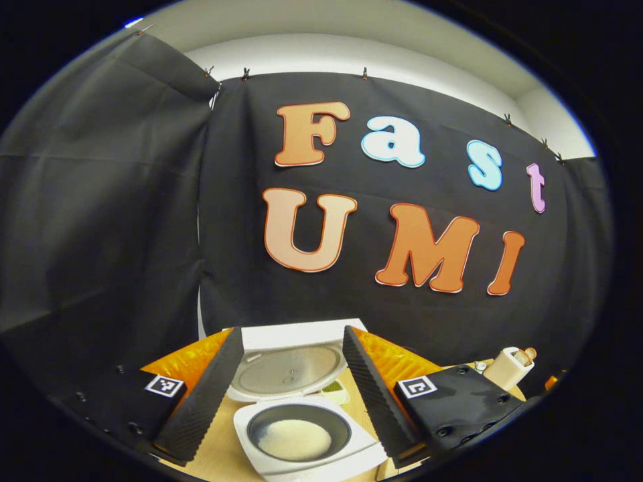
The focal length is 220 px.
Relative to the camera, pixel <323, 270> sits at a depth of 728 mm.
Relative to the camera, pixel <142, 152> sits at a depth of 410 mm.
The distance from the camera to pixel <232, 137> is 744 mm.
The straight-line distance between pixel <198, 194> and pixel <232, 137> is 310 mm.
The distance of pixel <339, 295> from pixel <218, 256> is about 510 mm.
The depth of pixel <218, 256> is 796 mm.
The real-world distance between pixel <142, 152> and pixel <323, 270> is approximately 739 mm.
From where the picture was taken, pixel <339, 295> is about 720 mm away.
